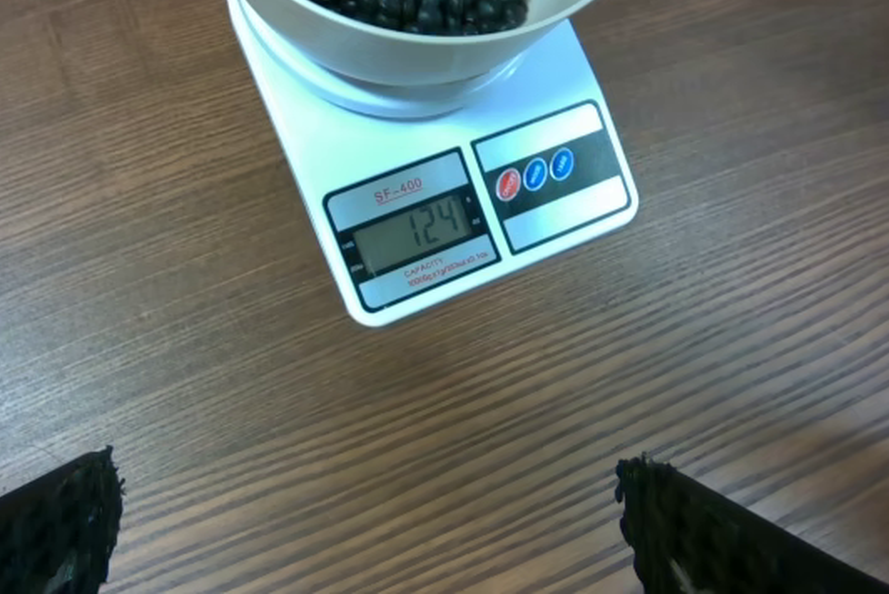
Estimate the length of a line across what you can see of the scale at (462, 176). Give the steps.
Actual span ≈ 15.1 cm
Opposite edges: (290, 165), (582, 48)
Span in the image = √((582 − 290)² + (165 − 48)²) = 315 px
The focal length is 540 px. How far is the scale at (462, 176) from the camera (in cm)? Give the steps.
Depth = focal length × actual span / span in the image = 540 × 15.1 / 315 = 25.9 cm
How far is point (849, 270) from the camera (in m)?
0.29
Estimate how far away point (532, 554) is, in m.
0.25
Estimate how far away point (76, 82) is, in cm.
24.7
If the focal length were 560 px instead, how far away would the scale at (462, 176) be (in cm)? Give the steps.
Depth = focal length × actual span / span in the image = 560 × 15.1 / 315 = 26.8 cm
